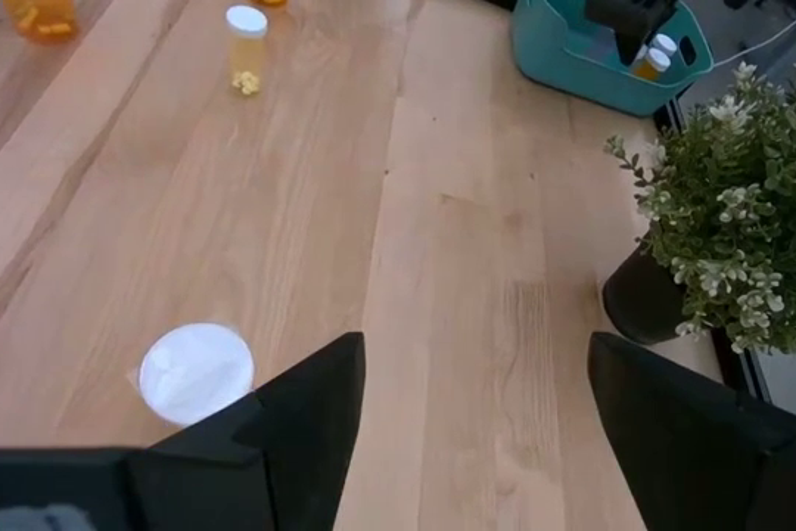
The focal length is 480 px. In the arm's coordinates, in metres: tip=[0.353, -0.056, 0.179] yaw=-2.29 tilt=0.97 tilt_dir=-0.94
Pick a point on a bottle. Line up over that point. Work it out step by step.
Bottle: at (36, 28)
Where the gripper would land: (342, 481)
Error right in the picture ≈ -0.245 m
Error up in the picture ≈ 0.272 m
Picture right, in the arm's axes = (cos(yaw), sin(yaw)) = (cos(-2.29), sin(-2.29)) = (-0.659, -0.752)
Picture up, in the arm's axes = (-sin(yaw), cos(yaw)) = (0.752, -0.659)
Move = error right × picture right + error up × picture up = -0.245 × (-0.659, -0.752) + 0.272 × (0.752, -0.659) = (0.366, 0.005) m
Goal = tip + move = (0.353, -0.056) + (0.366, 0.005) = (0.719, -0.051) m
Distance to move = √(0.366² + 0.005²) = 0.366 m
Lined up to begin with (within 0.02 m)? 0.366 ≥ 0.02, so no
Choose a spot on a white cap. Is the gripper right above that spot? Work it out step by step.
White cap: at (242, 24)
Where the gripper would land: (342, 481)
Error right in the picture ≈ -0.108 m
Error up in the picture ≈ 0.271 m
Picture right, in the arm's axes = (cos(yaw), sin(yaw)) = (cos(-2.29), sin(-2.29)) = (-0.659, -0.752)
Picture up, in the arm's axes = (-sin(yaw), cos(yaw)) = (0.752, -0.659)
Move = error right × picture right + error up × picture up = -0.108 × (-0.659, -0.752) + 0.271 × (0.752, -0.659) = (0.275, -0.097) m
Goal = tip + move = (0.353, -0.056) + (0.275, -0.097) = (0.628, -0.153) m
Distance to move = √(0.275² + (-0.097)²) = 0.292 m
Lined up (within 0.02 m)? 0.292 ≥ 0.02, so no
